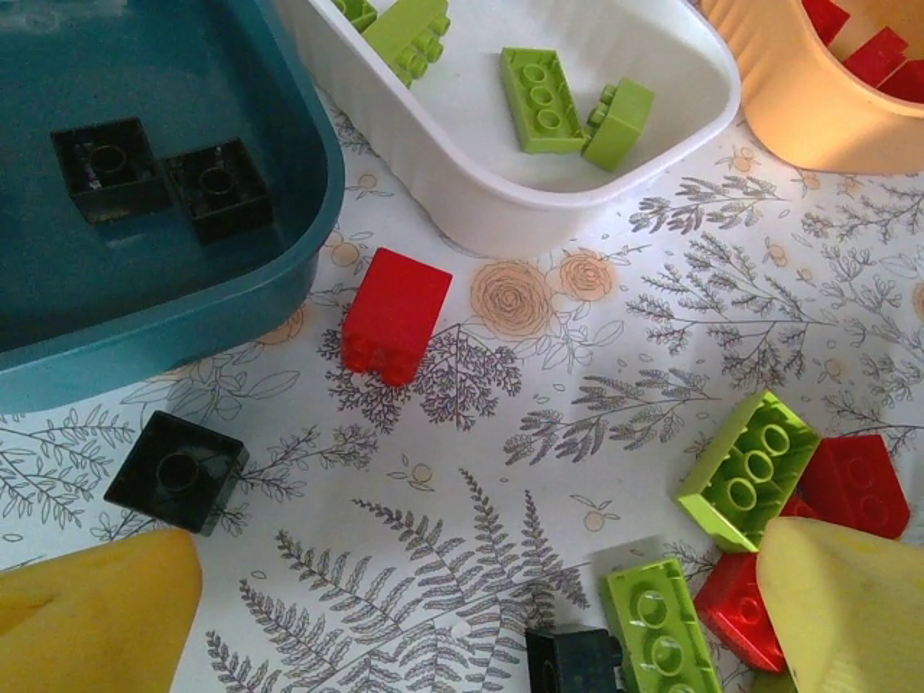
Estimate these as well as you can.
> Test item: indicate whether the lone red brick near <394, 314> is located left or right of the gripper. Tell me briefly.
Left, that's it.
> Is the loose black brick near <176, 472> left or right of the gripper, and by how much? Tell me briefly.
Should be 9.7 centimetres left.
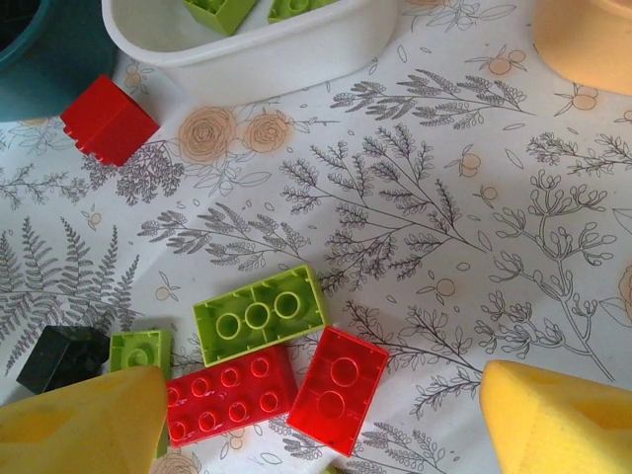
> Test item: indicate whether the upturned lime lego near <259, 313> is located left or right of the gripper. Tell me briefly.
Left, that's it.
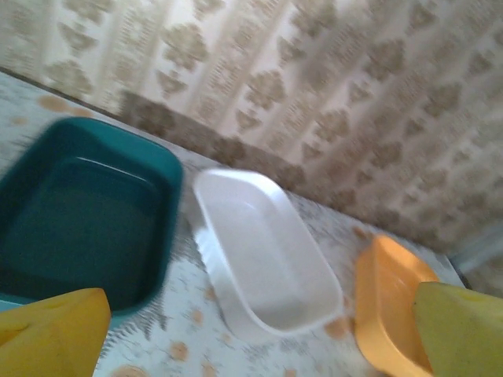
> Test item: indicate whether the teal tub near <79, 213> is located left or right of the gripper. Tell me briefly.
Left, that's it.
